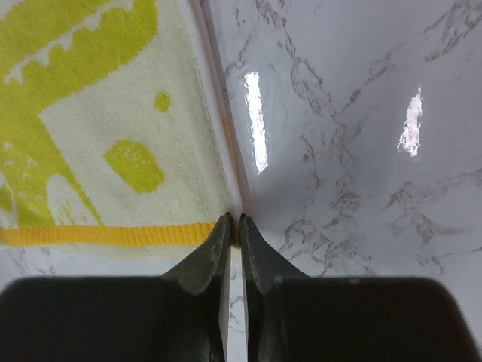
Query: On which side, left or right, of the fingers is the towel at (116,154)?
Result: Left!
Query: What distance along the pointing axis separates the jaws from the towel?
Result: The towel: 3.6 cm.
